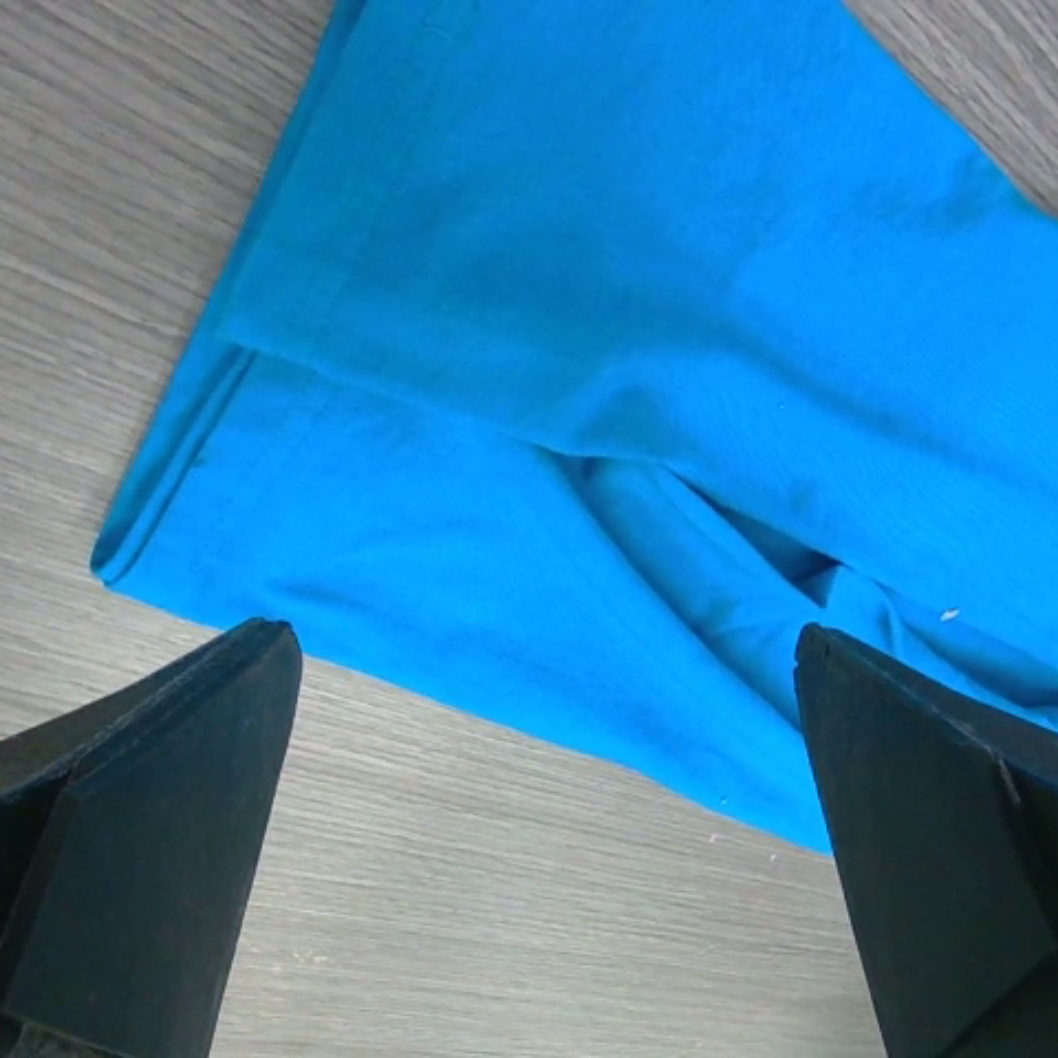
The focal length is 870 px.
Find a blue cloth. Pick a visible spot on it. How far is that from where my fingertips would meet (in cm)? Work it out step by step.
Where the fingertips would meet: at (544, 640), depth ≈ 14.9 cm
Blue cloth: at (633, 342), depth ≈ 20.1 cm
Forward = object depth − fingertip depth = 20.1 − 14.9 = 5.2 cm
Right of the fingertips ≈ 1.9 cm
Down from the fingertips ≈ -6.2 cm
Total distance = √(forward² + right² + down²) = √(5.2² + 1.9² + (-6.2)²) = 8.3 cm
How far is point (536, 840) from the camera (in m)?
0.296
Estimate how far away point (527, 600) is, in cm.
24.0
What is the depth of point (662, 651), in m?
0.256
